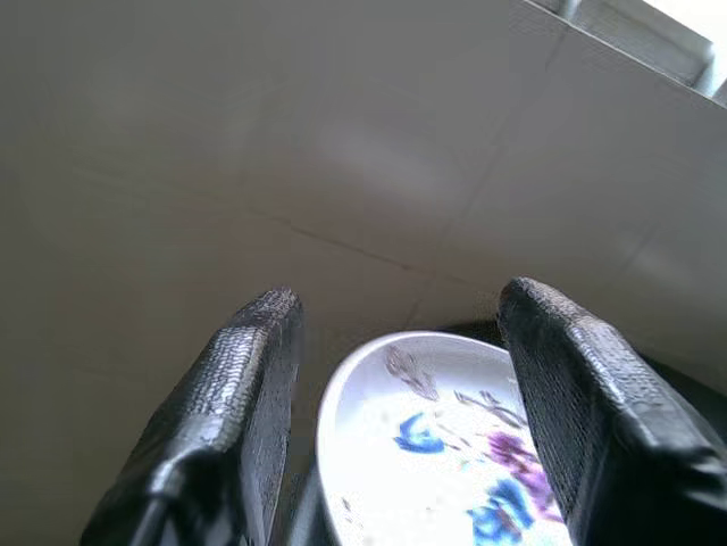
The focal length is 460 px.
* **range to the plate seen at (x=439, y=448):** 22.6 centimetres.
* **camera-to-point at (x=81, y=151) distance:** 37.1 centimetres.
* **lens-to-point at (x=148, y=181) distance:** 38.8 centimetres.
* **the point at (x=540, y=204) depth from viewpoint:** 43.7 centimetres.
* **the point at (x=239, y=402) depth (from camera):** 6.2 centimetres.
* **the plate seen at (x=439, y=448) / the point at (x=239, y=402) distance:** 18.6 centimetres.
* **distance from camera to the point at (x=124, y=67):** 34.3 centimetres.
